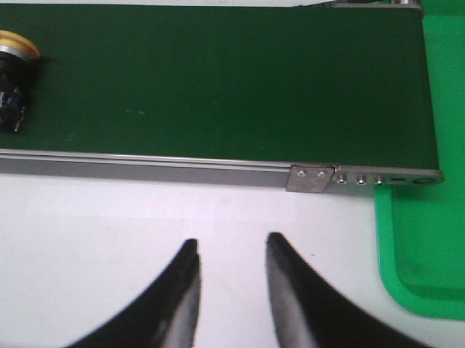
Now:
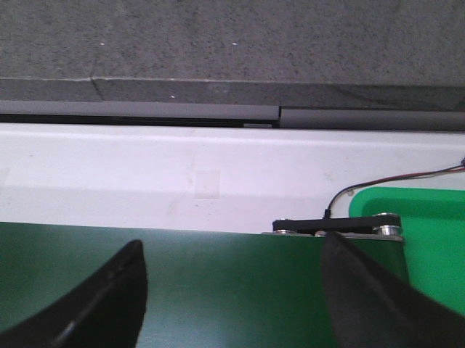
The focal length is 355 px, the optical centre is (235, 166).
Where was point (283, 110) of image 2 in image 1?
out of view
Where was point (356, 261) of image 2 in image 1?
on the gripper
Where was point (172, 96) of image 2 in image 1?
out of view
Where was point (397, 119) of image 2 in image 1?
out of view
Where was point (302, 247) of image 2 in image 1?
[313, 22]
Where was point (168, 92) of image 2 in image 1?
out of view
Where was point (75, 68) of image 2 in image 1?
out of view
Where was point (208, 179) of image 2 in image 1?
out of view
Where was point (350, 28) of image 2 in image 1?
out of view
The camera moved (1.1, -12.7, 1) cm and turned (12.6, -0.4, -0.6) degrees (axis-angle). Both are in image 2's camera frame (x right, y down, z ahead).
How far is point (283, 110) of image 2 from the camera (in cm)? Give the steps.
In image 1: out of view, so can't triangulate
Estimated depth ≈ 45.2 cm
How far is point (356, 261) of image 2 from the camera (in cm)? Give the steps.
In image 1: it moves with the camera, so can't triangulate
Estimated depth ≈ 9.2 cm
